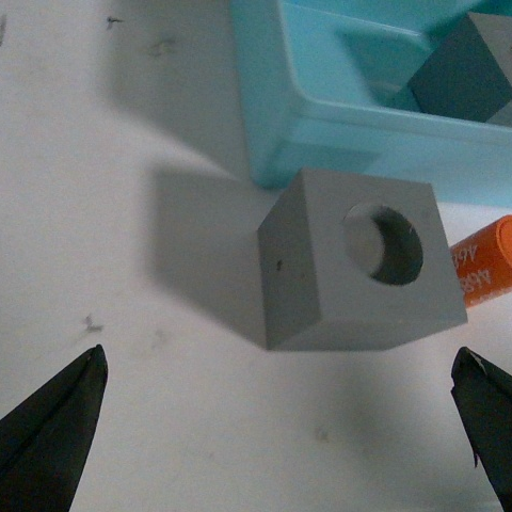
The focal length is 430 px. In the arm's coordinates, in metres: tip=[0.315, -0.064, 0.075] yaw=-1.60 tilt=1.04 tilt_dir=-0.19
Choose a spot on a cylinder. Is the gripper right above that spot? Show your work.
Cylinder: at (500, 259)
Going straight down, the gripper lands at: (163, 431)
Offset right in the image ~ 0.189 m
Offset up in the image ~ 0.100 m
Image right, in the arm's axes = (cos(yaw), sin(yaw)) = (cos(-1.60), sin(-1.60)) = (-0.029, -1.000)
Image up, in the arm's axes = (-sin(yaw), cos(yaw)) = (1.000, -0.029)
Move = offset right * image right + offset up * image up = 0.189 * (-0.029, -1.000) + 0.100 * (1.000, -0.029) = (0.095, -0.192) m
Goal = tip + move = (0.315, -0.064) + (0.095, -0.192) = (0.410, -0.256) m
Distance to move = sqrt(0.095**2 + (-0.192)**2) = 0.214 m
Lined up (within 0.02 m)? 0.214 >= 0.02, so no
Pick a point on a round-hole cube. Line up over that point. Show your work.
Round-hole cube: at (356, 260)
Going straight down, the gripper lands at: (163, 431)
Offset right in the image ~ 0.085 m
Offset up in the image ~ 0.082 m
Image right, in the arm's axes = (cos(yaw), sin(yaw)) = (cos(-1.60), sin(-1.60)) = (-0.029, -1.000)
Image up, in the arm's axes = (-sin(yaw), cos(yaw)) = (1.000, -0.029)
Move = offset right * image right + offset up * image up = 0.085 * (-0.029, -1.000) + 0.082 * (1.000, -0.029) = (0.080, -0.087) m
Goal = tip + move = (0.315, -0.064) + (0.080, -0.087) = (0.395, -0.151) m
Distance to move = sqrt(0.080**2 + (-0.087)**2) = 0.118 m
Already lined up (within 0.02 m)? 0.118 >= 0.02, so no
